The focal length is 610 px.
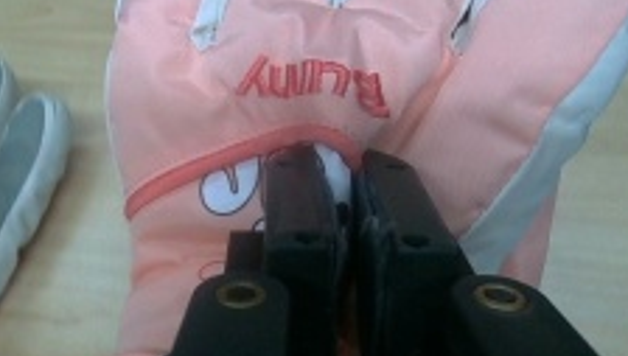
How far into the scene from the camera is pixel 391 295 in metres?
0.080

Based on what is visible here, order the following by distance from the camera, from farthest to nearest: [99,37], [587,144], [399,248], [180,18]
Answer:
[99,37], [587,144], [180,18], [399,248]

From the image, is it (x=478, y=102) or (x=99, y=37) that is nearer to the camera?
(x=478, y=102)

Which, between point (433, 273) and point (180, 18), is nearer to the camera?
point (433, 273)

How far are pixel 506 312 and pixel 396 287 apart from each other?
0.014 m

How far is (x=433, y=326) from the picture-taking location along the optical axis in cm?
8.1

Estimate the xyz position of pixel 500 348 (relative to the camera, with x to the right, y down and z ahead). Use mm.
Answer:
(19, 18, 65)

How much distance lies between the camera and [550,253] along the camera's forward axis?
9.56 inches

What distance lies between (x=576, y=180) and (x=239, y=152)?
0.178m

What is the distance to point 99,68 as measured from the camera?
28.8cm

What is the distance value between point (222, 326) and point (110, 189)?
0.203 m

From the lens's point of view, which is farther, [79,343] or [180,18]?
[79,343]

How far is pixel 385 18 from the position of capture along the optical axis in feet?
0.426

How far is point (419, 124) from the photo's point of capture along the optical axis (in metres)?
0.130

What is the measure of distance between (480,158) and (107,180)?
180 millimetres

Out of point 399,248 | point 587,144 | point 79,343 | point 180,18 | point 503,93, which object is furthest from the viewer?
point 587,144

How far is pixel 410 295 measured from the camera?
8.0 centimetres

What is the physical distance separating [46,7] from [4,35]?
0.026m

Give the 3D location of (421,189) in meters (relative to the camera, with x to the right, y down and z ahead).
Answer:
(0.017, 0.002, 0.096)

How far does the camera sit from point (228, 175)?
132 mm

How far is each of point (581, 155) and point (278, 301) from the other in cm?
22.8

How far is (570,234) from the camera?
0.809 feet

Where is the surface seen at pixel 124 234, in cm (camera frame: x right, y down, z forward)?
(-7.7, 2.3, 24.4)
